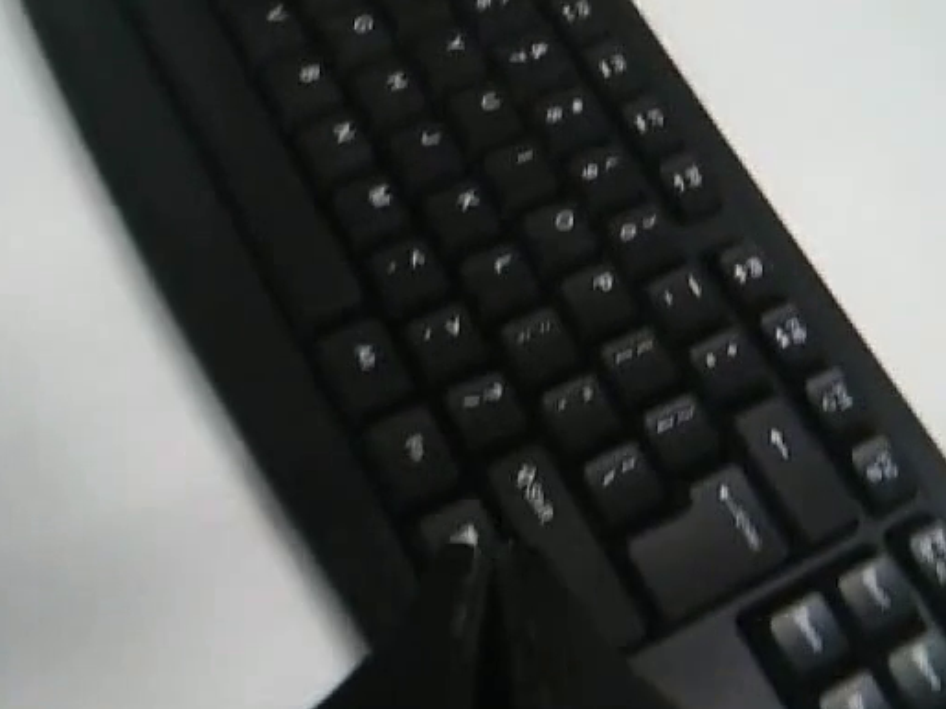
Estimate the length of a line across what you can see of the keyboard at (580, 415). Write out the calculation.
Real span ≈ 13.9 cm
Edge pixels: (335, 584), (807, 261)
Span in pixels = √((807 − 335)² + (584 − 261)²) = 572 px
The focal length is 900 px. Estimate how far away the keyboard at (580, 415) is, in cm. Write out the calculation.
Depth = focal length × real span ÷ span in pixels = 900 × 13.9 ÷ 572 = 21.9 cm
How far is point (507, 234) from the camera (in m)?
0.217
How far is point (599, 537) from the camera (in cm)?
19.5
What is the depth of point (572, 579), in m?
0.191
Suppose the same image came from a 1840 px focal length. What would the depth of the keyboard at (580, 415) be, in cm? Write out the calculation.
Depth = focal length × real span ÷ span in pixels = 1840 × 13.9 ÷ 572 = 44.7 cm
